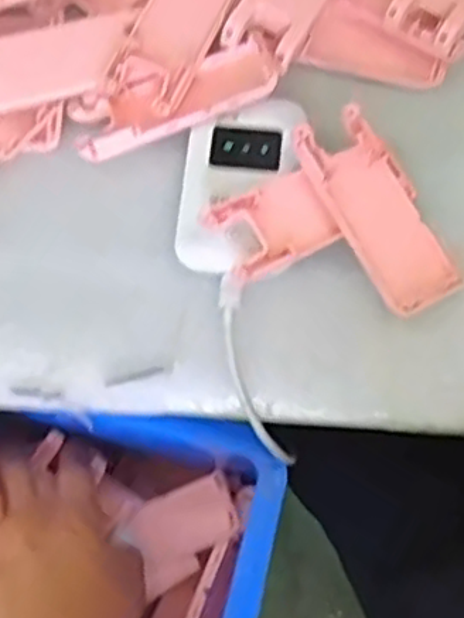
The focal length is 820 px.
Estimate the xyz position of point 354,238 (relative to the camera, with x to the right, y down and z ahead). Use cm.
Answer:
(5.8, -3.3, 38.3)

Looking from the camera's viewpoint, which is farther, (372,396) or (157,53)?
(157,53)

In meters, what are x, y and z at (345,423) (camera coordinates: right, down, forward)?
(0.054, 0.054, 0.380)

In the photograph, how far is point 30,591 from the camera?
15.78 inches

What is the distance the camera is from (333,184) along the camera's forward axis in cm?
38.4

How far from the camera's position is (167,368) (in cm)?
38.5

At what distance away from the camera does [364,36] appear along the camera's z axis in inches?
16.90

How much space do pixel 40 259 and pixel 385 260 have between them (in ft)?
0.546

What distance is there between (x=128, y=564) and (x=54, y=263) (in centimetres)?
16.9

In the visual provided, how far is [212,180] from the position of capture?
40.0 centimetres

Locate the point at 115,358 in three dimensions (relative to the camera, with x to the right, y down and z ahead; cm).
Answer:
(-5.4, 2.3, 38.7)

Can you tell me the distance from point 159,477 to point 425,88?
0.981ft

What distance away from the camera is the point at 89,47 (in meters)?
0.428

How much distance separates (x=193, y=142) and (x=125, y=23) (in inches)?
2.97

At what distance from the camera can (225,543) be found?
48.6 cm

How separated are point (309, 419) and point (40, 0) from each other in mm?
260

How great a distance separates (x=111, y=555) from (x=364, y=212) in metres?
0.224

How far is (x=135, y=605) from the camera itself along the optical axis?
0.431 metres

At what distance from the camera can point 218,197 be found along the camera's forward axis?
39.4 cm
